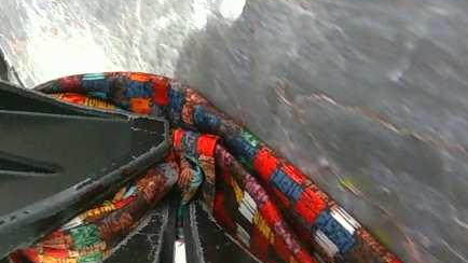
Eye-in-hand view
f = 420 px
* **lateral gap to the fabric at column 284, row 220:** Right by 0.026 m.
